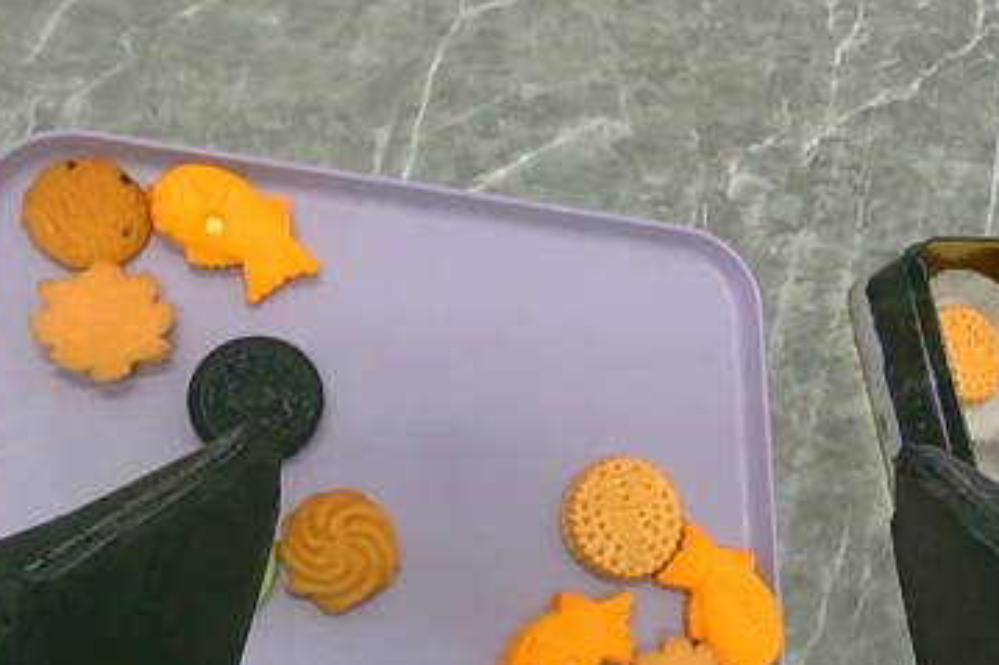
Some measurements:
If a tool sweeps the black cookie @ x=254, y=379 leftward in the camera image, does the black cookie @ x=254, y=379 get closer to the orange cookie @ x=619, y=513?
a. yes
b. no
b. no
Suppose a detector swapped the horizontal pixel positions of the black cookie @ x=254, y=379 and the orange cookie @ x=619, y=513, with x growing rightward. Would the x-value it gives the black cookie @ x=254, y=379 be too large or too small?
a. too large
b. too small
a. too large
